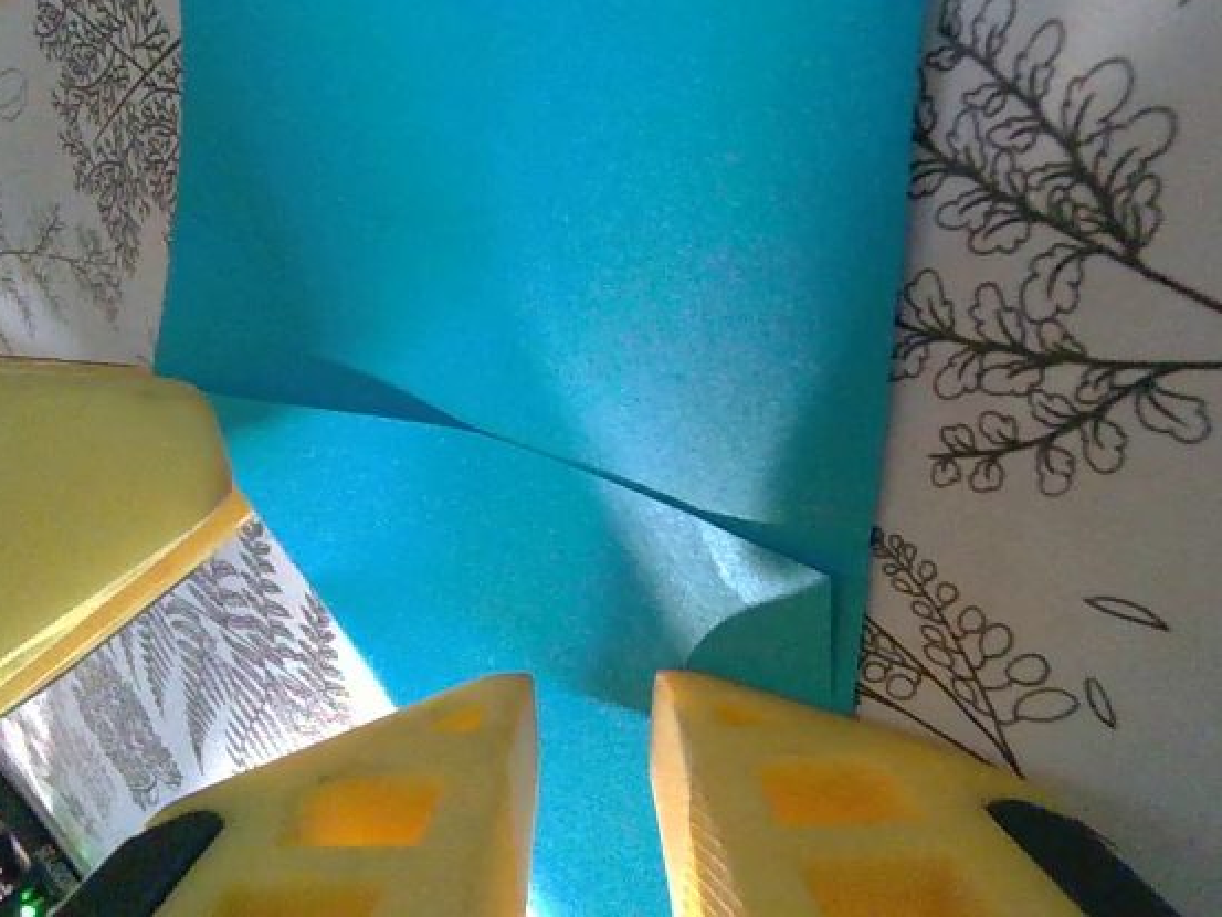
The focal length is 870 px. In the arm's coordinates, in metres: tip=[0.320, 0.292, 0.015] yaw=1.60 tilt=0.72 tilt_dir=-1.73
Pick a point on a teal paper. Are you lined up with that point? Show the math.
Teal paper: at (465, 553)
Going straight down, the gripper lands at: (621, 700)
Gap right in the image ≈ -0.023 m
Gap up in the image ≈ 0.012 m
Image right, in the arm's axes = (cos(yaw), sin(yaw)) = (cos(1.60), sin(1.60)) = (-0.029, 1.000)
Image up, in the arm's axes = (-sin(yaw), cos(yaw)) = (-1.000, -0.029)
Move = gap right × image right + gap up × image up = -0.023 × (-0.029, 1.000) + 0.012 × (-1.000, -0.029) = (-0.011, -0.023) m
New position = tip + move = (0.320, 0.292) + (-0.011, -0.023) = (0.309, 0.269) m
Distance to move = √((-0.011)² + (-0.023)²) = 0.025 m
Lined up (within 0.02 m)? 0.025 ≥ 0.02, so no
